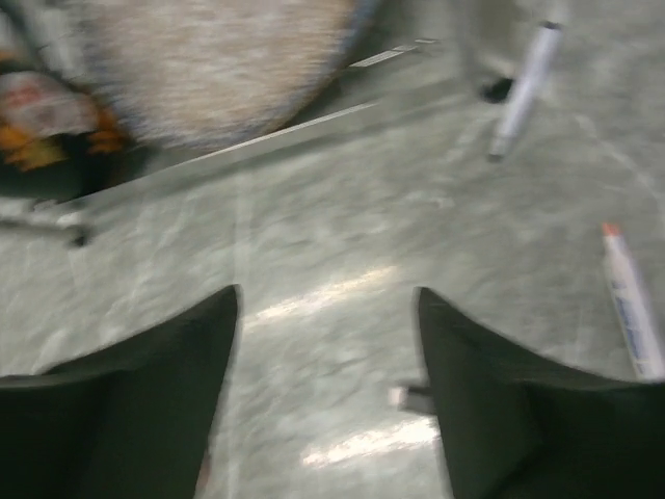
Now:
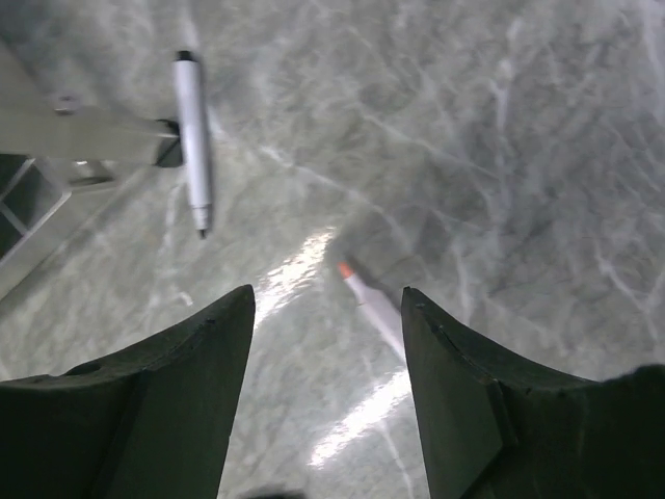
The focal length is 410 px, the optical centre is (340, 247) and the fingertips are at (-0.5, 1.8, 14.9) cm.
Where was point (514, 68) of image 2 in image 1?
out of view
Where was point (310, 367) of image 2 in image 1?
[530, 297]
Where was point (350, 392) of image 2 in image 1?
[556, 329]
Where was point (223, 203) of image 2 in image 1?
[520, 144]
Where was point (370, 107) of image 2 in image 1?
out of view
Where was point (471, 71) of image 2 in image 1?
out of view
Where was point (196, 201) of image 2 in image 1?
[508, 132]
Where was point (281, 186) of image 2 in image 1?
[577, 149]
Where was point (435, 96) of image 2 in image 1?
out of view
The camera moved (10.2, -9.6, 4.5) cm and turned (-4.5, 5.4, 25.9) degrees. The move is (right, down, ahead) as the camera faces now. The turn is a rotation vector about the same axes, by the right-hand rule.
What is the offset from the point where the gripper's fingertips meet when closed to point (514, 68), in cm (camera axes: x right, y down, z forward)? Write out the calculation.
In image 1: out of view, so can't triangulate
Depth ~ 16.0 cm
Right of the camera ~ 6.9 cm
Down from the camera ~ -7.1 cm
From the fingertips = (right, down, depth) - fingertips = (6.9, -7.1, 16.0) - (-0.5, 1.8, 14.9) = (7.4, -8.9, 1.1) cm
Between the fingers? no
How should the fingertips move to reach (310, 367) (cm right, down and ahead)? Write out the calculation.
In image 1: (530, 297)
Lens distortion: small
With the camera's turn undone = (530, 297) rotated by (4.5, -5.4, -25.9) degrees = (482, 188)
Parallax in y = 188 - 367 = -179 px
Pixels from centre = 188 - 247 = -59 px
Depth = (focal length * move down - pixels from centre * move ahead) / parallax = (410 * (-9.6) - (-59) * 4.5) / (-179) = (-3936 - (-265.5)) / (-179) = -3670.5 / (-179) = 20.5 cm
Right of the camera = (x - centre x) * depth / focal length = (310 - 340) * 20.5 / 410 = -1.5 cm
Down from the camera = (y - centre y) * depth / focal length = (367 - 247) * 20.5 / 410 = 6.0 cm
From the fingertips = (right, down, depth) - fingertips = (-1.5, 6.0, 20.5) - (-0.5, 1.8, 14.9) = (-1.0, 4.2, 5.6) cm
Between the fingers? no
